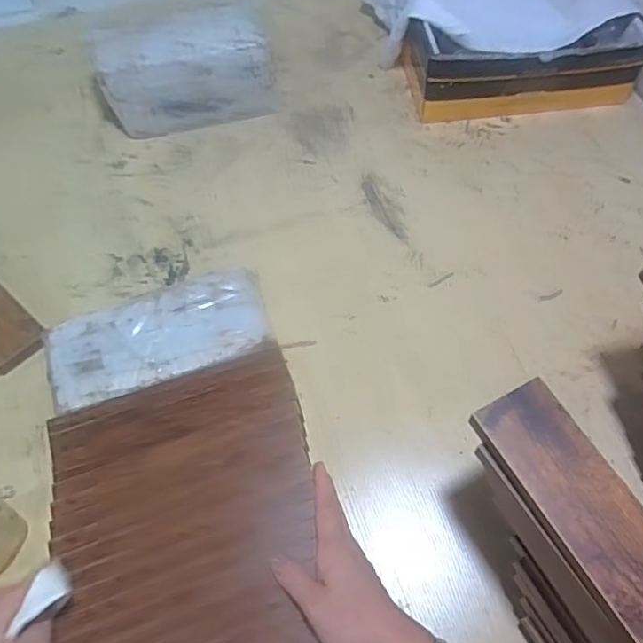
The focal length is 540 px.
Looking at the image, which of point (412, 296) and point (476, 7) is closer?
point (412, 296)

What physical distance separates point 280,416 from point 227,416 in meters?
0.047

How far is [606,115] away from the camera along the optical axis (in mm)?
759

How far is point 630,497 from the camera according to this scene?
0.318 metres

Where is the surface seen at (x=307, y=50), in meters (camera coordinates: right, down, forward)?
(-0.013, -0.393, 0.846)

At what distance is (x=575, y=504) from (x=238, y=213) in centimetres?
52.1

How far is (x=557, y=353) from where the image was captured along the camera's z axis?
1.858ft

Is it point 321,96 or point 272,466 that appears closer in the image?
point 272,466

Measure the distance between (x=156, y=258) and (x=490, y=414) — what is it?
0.463 meters

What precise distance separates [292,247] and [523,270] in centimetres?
27.8

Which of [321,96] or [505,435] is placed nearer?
[505,435]

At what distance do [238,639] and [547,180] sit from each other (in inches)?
25.24

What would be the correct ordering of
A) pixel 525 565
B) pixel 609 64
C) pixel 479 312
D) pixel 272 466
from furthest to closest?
pixel 609 64, pixel 479 312, pixel 272 466, pixel 525 565

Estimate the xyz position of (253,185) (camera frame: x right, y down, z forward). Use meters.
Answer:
(-0.080, -0.165, 0.714)

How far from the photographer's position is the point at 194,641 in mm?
399

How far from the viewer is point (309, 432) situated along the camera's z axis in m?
0.536

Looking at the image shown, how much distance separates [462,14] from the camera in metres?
0.747

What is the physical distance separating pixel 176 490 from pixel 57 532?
10.0 centimetres

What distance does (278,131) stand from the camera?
0.761 metres

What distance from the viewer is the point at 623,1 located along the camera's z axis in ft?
2.333

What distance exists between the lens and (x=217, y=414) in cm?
48.8

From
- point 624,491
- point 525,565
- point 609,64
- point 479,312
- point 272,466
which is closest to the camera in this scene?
point 624,491

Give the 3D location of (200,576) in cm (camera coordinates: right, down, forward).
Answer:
(-9.4, 20.6, 42.3)
